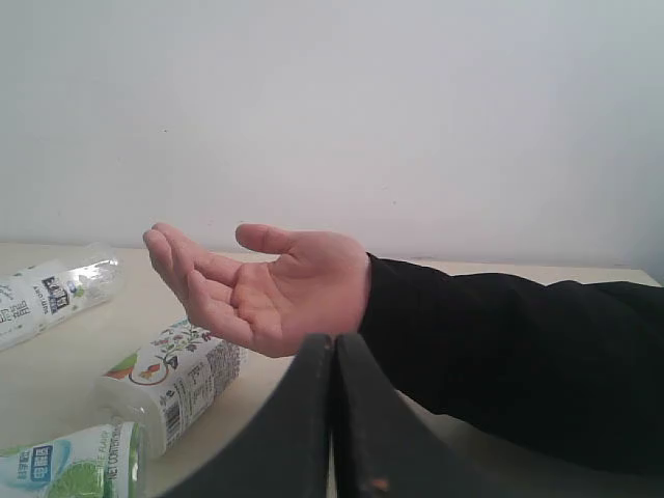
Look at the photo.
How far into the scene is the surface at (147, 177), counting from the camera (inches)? 27.2 inches
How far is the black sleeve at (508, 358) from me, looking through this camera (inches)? 11.4 inches
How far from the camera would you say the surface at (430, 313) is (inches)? 11.7 inches
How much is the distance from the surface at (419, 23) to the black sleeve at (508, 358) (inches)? 17.2 inches
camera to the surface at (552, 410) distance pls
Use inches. 11.1 inches
